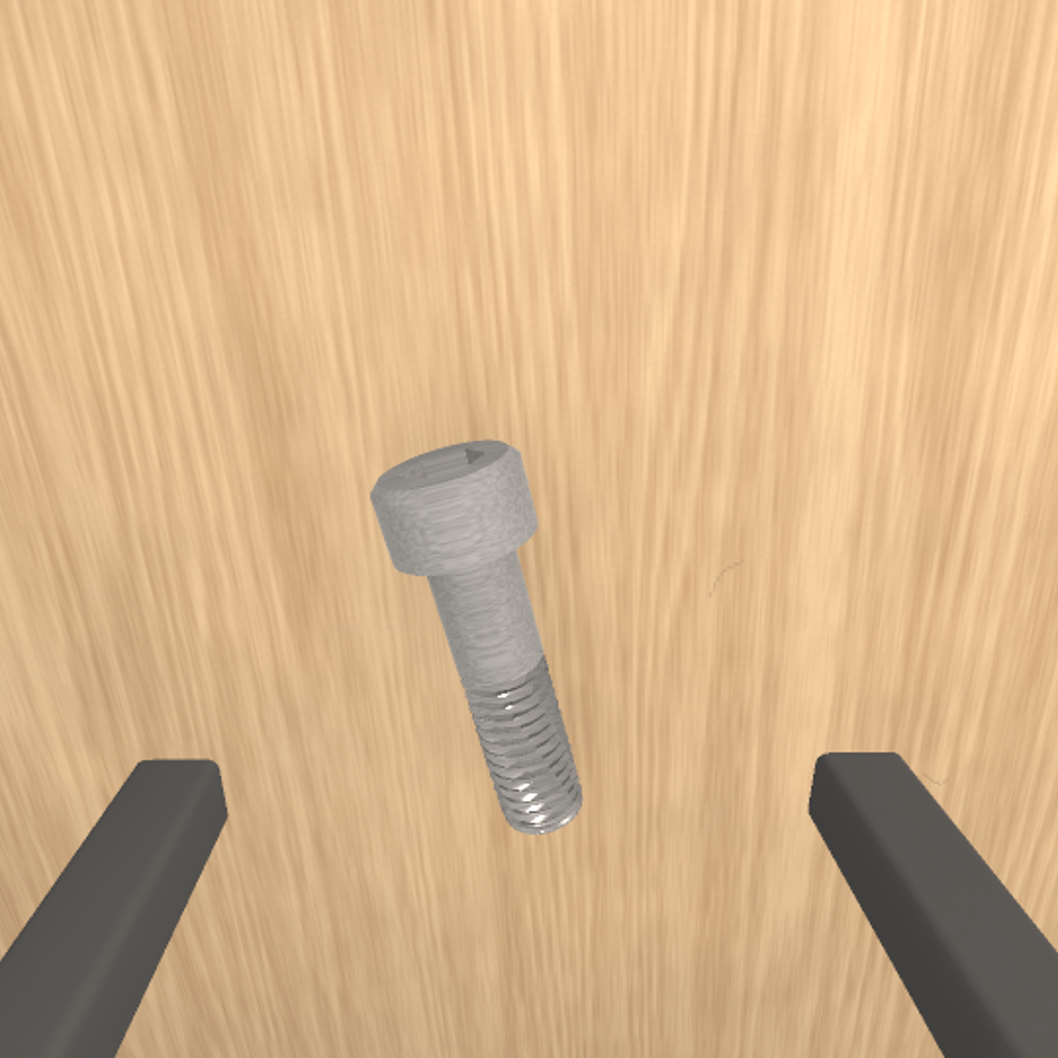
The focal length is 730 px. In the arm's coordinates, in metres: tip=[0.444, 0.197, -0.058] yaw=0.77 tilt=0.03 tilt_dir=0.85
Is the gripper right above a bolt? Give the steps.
Bolt: pixel (486, 614)
Going straight down, the gripper lands at: (505, 665)
Gap right in the image ≈ -0.003 m
Gap up in the image ≈ 0.011 m
Image right, in the arm's axes = (cos(yaw), sin(yaw)) = (cos(0.77), sin(0.77)) = (0.718, 0.696)
Image up, in the arm's axes = (-sin(yaw), cos(yaw)) = (-0.696, 0.718)
Move = gap right × image right + gap up × image up = -0.003 × (0.718, 0.696) + 0.011 × (-0.696, 0.718) = (-0.010, 0.006) m
Goal = tip + move = (0.444, 0.197) + (-0.010, 0.006) = (0.434, 0.203) m
Distance to move = √((-0.010)² + 0.006²) = 0.012 m
Lined up (within 0.02 m)? 0.012 < 0.02, so yes
